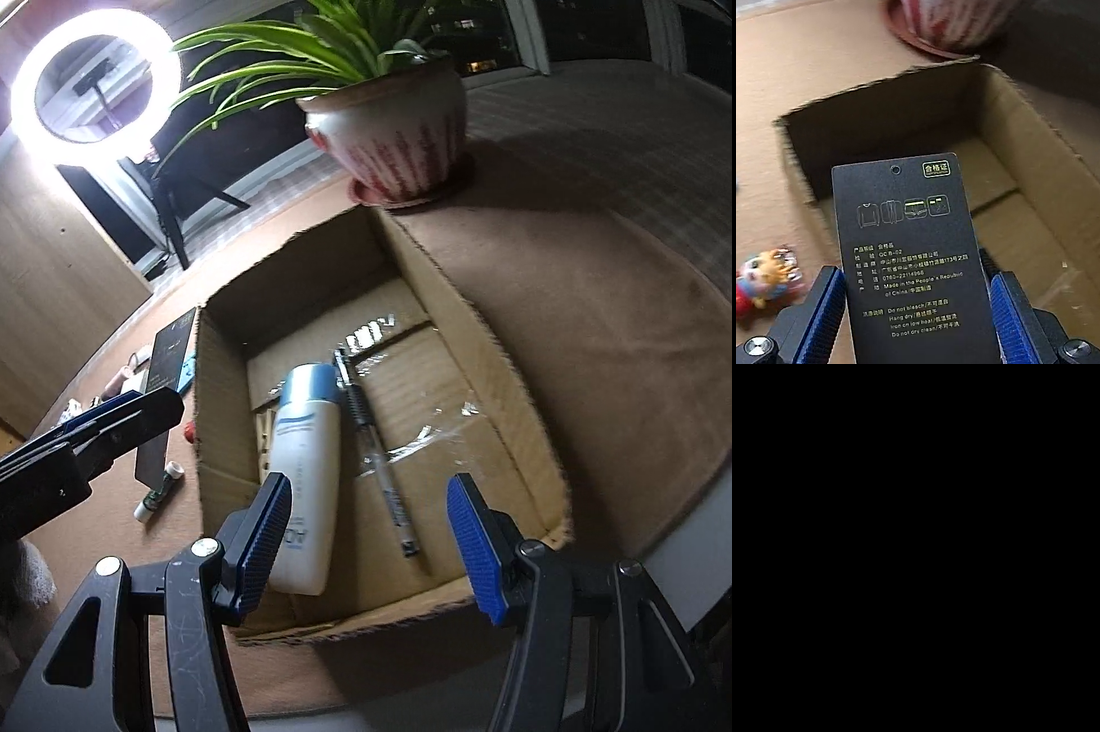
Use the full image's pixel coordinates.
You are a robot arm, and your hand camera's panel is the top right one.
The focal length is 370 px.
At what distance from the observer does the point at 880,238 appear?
5.10 inches

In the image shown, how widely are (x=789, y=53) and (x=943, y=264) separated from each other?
285 mm

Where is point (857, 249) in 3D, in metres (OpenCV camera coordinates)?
(-0.022, 0.024, 0.128)

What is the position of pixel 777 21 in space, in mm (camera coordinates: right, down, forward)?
(-153, -175, 350)

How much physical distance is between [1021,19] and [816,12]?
0.281m

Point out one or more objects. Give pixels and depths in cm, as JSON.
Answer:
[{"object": "open brown cardboard box", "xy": [1064, 155], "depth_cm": 24.5}, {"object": "small figurine", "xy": [762, 279], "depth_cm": 19.2}]

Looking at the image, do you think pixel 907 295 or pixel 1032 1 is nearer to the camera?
pixel 907 295

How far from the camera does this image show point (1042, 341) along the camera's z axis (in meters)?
0.081

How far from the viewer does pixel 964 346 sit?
11.5 cm

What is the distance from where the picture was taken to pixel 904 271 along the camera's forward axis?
0.125 meters

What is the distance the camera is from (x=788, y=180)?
9.30 inches

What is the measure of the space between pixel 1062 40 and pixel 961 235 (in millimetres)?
443

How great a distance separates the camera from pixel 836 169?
0.140 metres

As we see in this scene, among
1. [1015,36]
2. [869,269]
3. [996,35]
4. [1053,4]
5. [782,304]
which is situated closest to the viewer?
[869,269]

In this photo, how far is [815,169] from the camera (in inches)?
9.88

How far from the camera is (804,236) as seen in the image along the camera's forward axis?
0.232 m

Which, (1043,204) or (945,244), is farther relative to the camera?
(1043,204)
